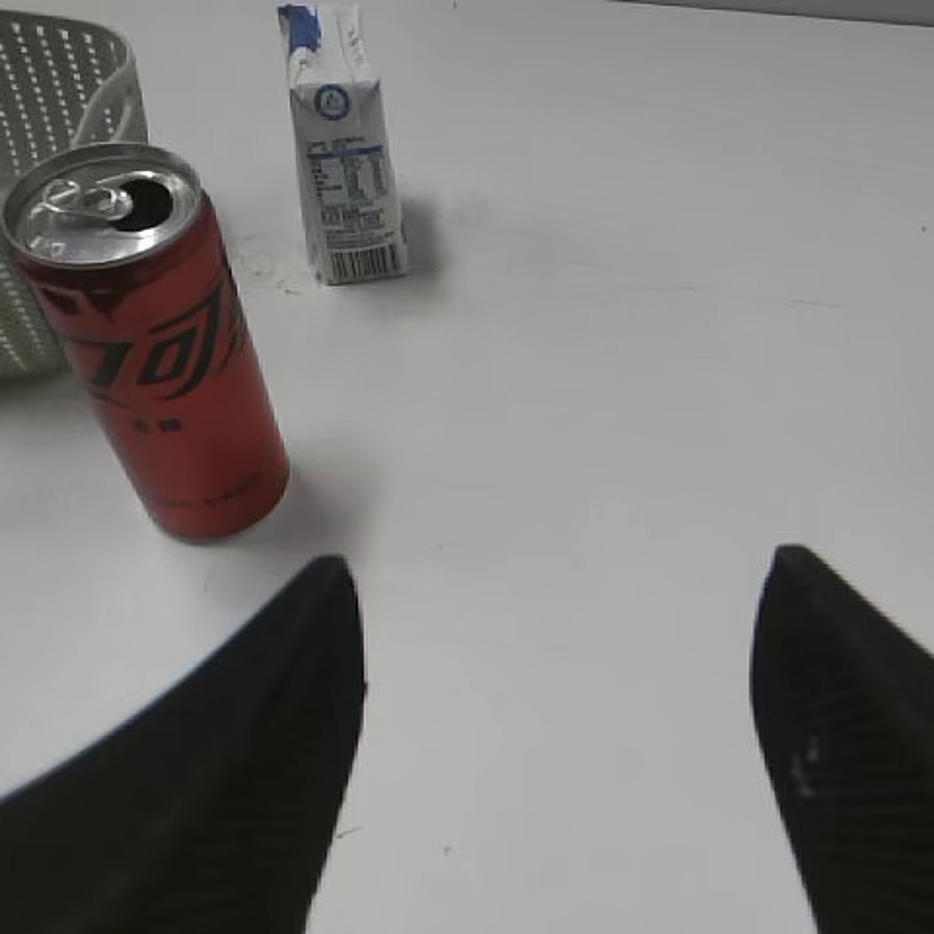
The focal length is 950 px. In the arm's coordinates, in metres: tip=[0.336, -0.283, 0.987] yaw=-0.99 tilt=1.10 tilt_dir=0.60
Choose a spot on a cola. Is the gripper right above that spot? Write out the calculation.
Cola: pixel (148, 351)
Spot straight below the gripper: below the picture
Error right in the picture ~ -0.124 m
Error up in the picture ~ 0.144 m
Picture right, in the arm's axes = (cos(yaw), sin(yaw)) = (cos(-0.99), sin(-0.99)) = (0.549, -0.836)
Picture up, in the arm's axes = (-sin(yaw), cos(yaw)) = (0.836, 0.549)
Move = error right * picture right + error up * picture up = -0.124 * (0.549, -0.836) + 0.144 * (0.836, 0.549) = (0.052, 0.183) m
New position = tip + move = (0.336, -0.283) + (0.052, 0.183) = (0.388, -0.100) m
Length of the move = sqrt(0.052**2 + 0.183**2) = 0.190 m
Lined up (within 0.02 m)? 0.190 >= 0.02, so no
